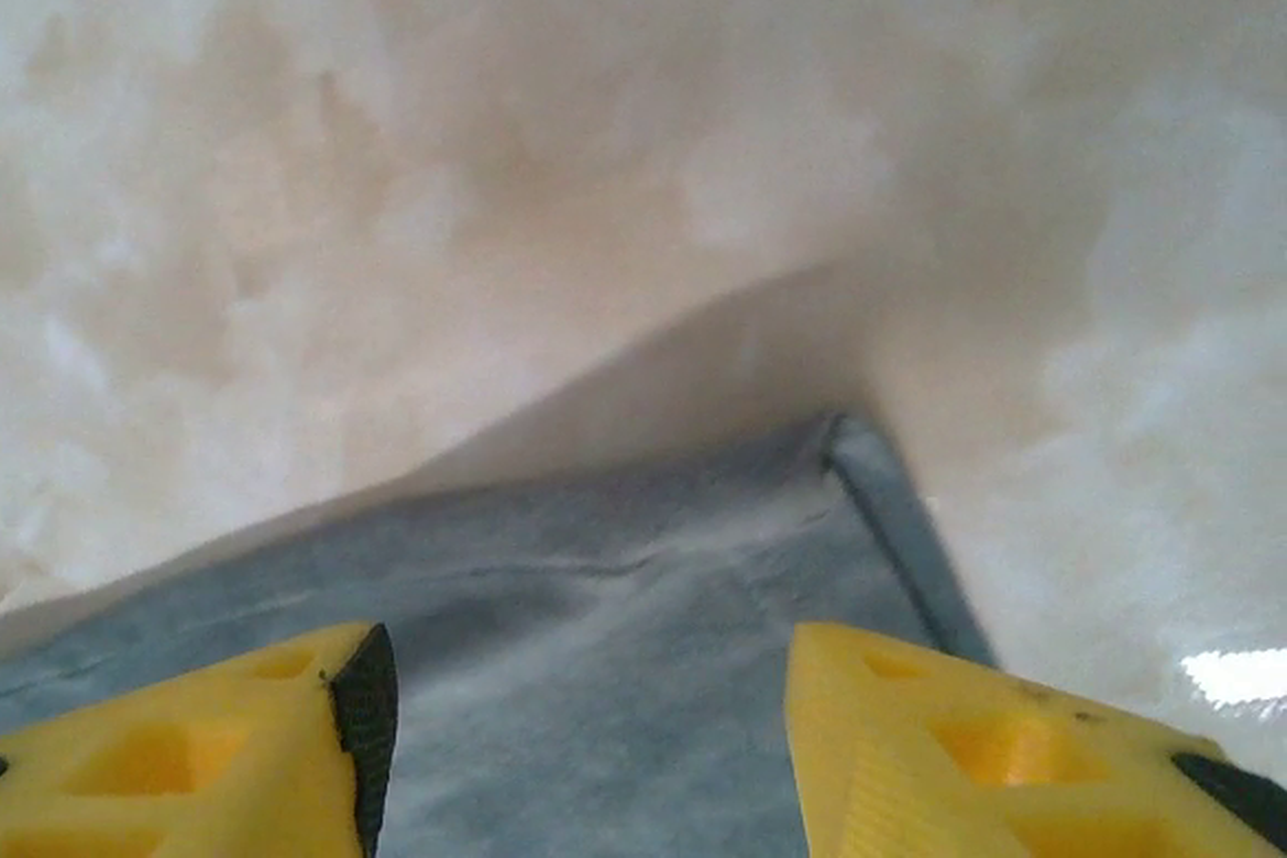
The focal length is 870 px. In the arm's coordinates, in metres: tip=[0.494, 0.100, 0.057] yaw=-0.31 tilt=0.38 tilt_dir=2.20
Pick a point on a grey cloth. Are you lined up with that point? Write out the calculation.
Grey cloth: at (590, 628)
Going straight down, the gripper lands at: (675, 504)
Gap right in the picture ≈ -0.014 m
Gap up in the picture ≈ -0.025 m
Picture right, in the arm's axes = (cos(yaw), sin(yaw)) = (cos(-0.31), sin(-0.31)) = (0.952, -0.305)
Picture up, in the arm's axes = (-sin(yaw), cos(yaw)) = (0.305, 0.952)
Move = gap right × picture right + gap up × picture up = -0.014 × (0.952, -0.305) + (-0.025) × (0.305, 0.952) = (-0.021, -0.020) m
Goal = tip + move = (0.494, 0.100) + (-0.021, -0.020) = (0.473, 0.080) m
Distance to move = √((-0.021)² + (-0.020)²) = 0.029 m
Lined up (within 0.02 m)? 0.029 ≥ 0.02, so no
